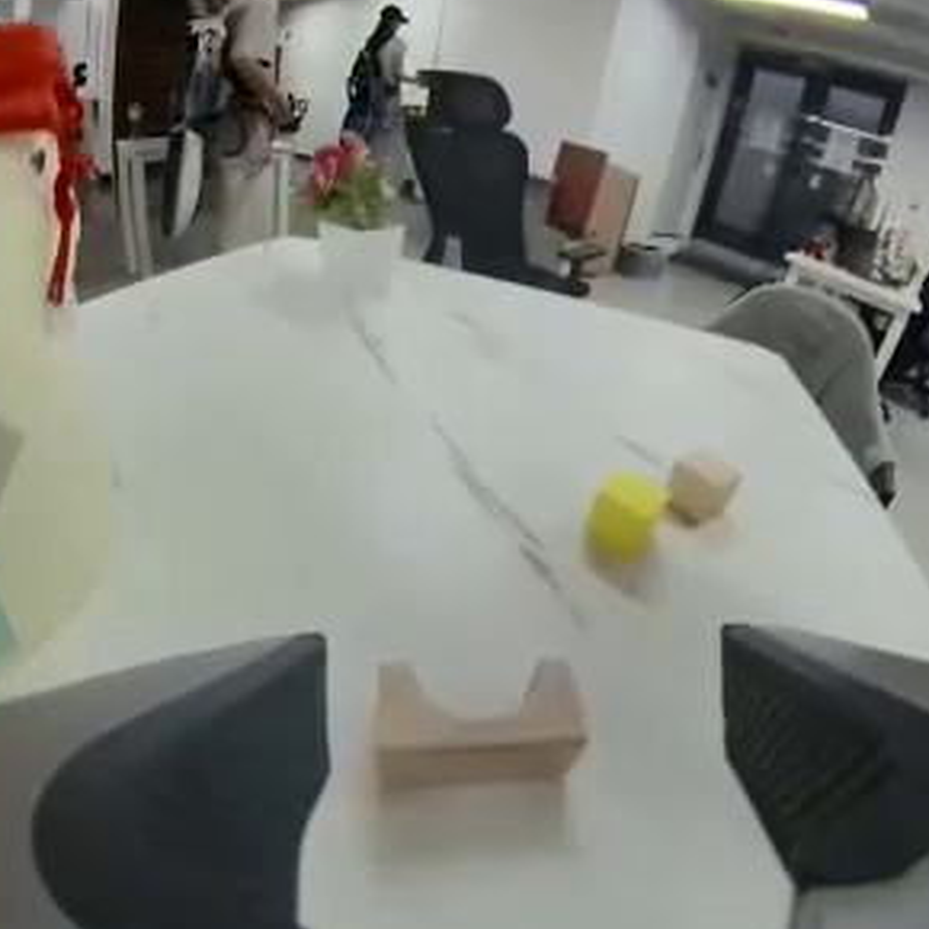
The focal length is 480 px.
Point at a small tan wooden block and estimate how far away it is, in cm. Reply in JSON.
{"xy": [424, 744], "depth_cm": 11.7}
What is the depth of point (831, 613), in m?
0.221
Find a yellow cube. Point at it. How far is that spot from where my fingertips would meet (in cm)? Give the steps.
Where the fingertips would meet: pixel (563, 622), depth: about 11.0 cm
Yellow cube: pixel (629, 504), depth: about 22.8 cm
Ahead = object depth - fingertip depth = 22.8 - 11.0 = 11.8 cm
Right of the fingertips: about 4.0 cm
Down from the fingertips: about -0.4 cm
Straight-line distance = sqrt(ahead^2 + right^2 + down^2) = sqrt(11.8^2 + 4.0^2 + (-0.4)^2) = 12.5 cm
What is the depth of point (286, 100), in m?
1.560
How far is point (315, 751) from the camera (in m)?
0.055
